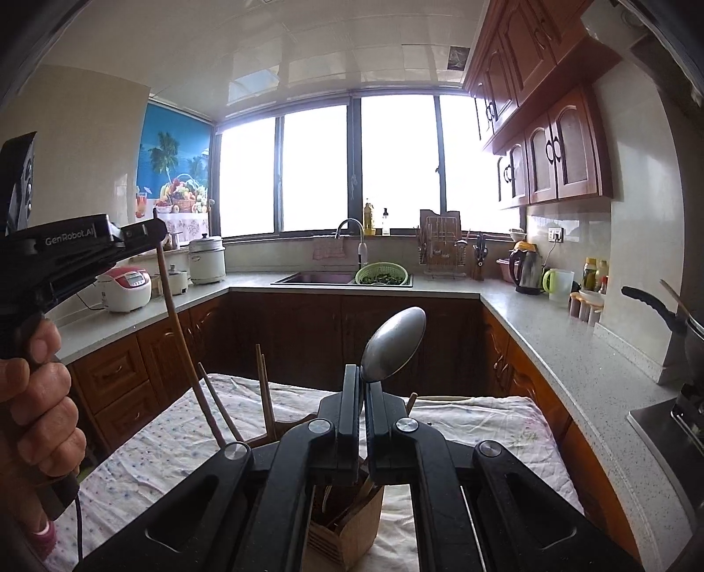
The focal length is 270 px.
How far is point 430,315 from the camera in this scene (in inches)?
51.90

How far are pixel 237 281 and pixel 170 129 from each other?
1.44m

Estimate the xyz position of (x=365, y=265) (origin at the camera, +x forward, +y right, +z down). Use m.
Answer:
(1.733, 0.049, -0.231)

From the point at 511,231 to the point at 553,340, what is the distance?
1.30 m

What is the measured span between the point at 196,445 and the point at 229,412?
0.382 ft

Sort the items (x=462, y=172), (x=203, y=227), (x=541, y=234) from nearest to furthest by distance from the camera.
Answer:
(x=541, y=234), (x=462, y=172), (x=203, y=227)

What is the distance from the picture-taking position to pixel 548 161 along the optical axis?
85.1cm

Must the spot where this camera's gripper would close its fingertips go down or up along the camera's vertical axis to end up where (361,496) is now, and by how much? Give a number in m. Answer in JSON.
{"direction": "down", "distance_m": 0.131}

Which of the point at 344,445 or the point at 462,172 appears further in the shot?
the point at 462,172

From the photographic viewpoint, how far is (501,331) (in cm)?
91.1

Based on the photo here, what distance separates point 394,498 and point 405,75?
2.29m

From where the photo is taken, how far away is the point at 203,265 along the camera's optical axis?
155.9 cm

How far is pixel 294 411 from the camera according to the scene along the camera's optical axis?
504mm

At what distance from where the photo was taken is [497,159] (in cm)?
151.1

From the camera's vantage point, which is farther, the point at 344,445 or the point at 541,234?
the point at 541,234

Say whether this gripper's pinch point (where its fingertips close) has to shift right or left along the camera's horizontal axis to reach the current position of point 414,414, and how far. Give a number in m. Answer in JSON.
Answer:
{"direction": "right", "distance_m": 0.109}

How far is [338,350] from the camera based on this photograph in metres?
1.49

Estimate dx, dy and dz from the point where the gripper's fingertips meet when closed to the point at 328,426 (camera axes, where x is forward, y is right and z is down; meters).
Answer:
(-0.051, -0.010, 0.002)

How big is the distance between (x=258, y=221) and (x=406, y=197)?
126.9 centimetres

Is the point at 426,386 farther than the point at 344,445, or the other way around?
the point at 426,386

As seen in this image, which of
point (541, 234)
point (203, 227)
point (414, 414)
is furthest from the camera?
point (203, 227)

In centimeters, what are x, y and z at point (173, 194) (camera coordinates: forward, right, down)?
(167.1, -146.9, -85.6)

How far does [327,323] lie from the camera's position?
1451 mm

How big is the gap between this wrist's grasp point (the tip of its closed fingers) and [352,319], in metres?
1.29

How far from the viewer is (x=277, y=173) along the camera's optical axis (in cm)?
205.0

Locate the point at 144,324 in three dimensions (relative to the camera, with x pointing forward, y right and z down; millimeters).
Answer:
(912, -931, 96)

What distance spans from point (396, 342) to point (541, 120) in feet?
4.42
